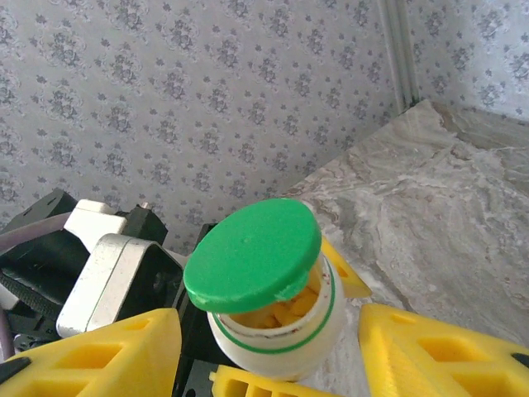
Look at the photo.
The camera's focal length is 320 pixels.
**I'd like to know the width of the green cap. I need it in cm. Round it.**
4 centimeters

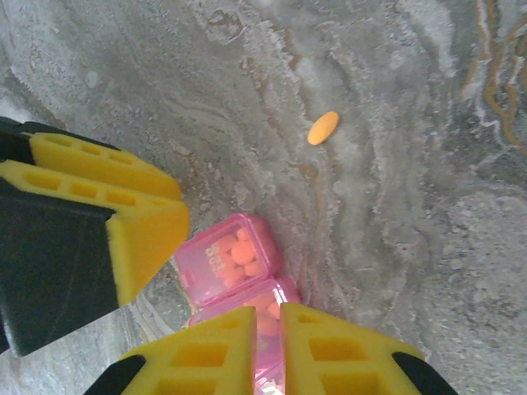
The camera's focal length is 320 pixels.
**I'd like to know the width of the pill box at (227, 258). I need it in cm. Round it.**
3 centimeters

